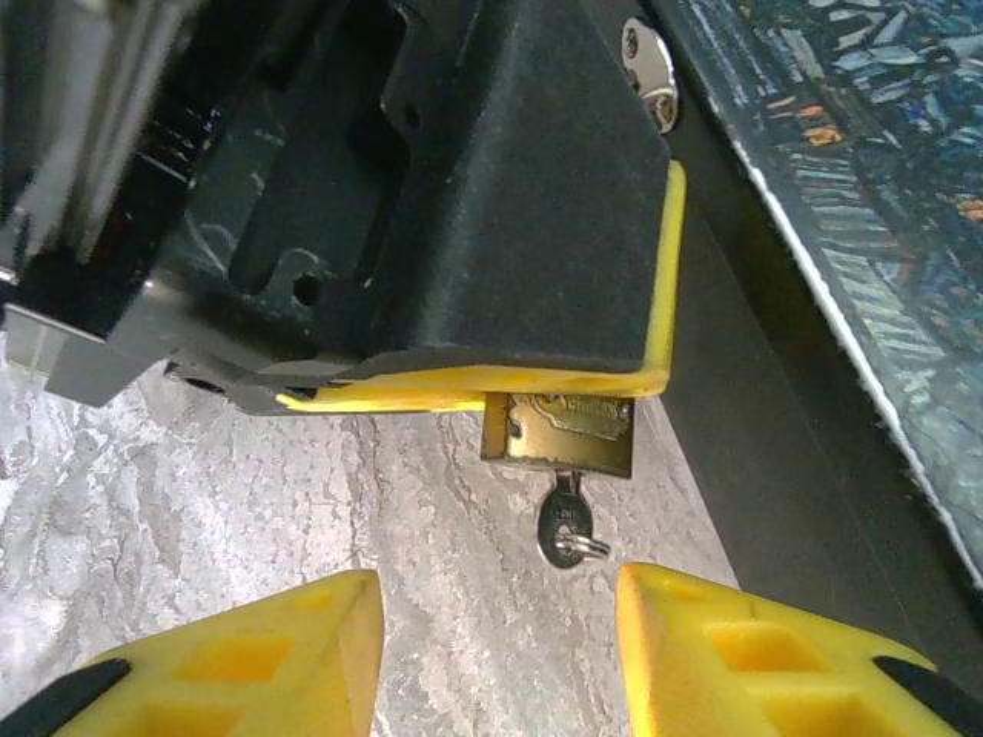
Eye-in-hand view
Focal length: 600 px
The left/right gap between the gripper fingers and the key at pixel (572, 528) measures 0.6 inches to the right.
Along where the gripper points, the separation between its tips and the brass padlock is 0.7 inches.
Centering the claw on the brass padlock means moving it 0.3 inches to the right and 0.8 inches up.
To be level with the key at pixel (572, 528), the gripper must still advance 1.1 inches.
